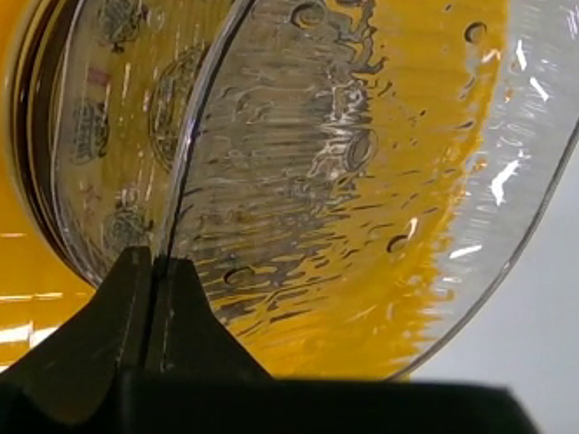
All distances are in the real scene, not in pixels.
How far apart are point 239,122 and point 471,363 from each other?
39.2 centimetres

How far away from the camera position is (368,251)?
0.211 meters

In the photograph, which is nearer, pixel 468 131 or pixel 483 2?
pixel 483 2

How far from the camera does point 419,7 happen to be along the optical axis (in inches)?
7.19

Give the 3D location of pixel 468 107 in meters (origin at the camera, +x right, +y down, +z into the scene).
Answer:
(0.052, -0.033, 0.211)

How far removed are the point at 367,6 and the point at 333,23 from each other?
1.1cm

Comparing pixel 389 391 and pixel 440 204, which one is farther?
pixel 440 204

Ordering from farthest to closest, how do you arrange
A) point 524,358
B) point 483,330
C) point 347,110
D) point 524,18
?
point 524,358, point 483,330, point 524,18, point 347,110

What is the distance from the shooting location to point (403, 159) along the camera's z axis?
20.3cm

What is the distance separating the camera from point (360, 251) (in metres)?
0.208

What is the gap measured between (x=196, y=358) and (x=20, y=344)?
0.213 meters

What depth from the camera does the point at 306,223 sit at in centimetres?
18.9

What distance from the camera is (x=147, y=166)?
244 millimetres

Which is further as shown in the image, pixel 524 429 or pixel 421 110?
pixel 421 110

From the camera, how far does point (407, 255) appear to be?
0.222 meters

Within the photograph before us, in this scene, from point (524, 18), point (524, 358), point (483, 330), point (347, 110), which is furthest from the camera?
point (524, 358)

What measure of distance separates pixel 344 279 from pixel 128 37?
4.21 inches

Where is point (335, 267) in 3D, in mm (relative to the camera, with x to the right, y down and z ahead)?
(13, 15, 204)

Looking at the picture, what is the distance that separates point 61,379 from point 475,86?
0.164m

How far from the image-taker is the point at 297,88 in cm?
16.9

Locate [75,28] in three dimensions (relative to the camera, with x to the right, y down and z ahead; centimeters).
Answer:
(-6.7, -5.9, 20.6)

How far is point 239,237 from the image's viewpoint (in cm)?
17.6
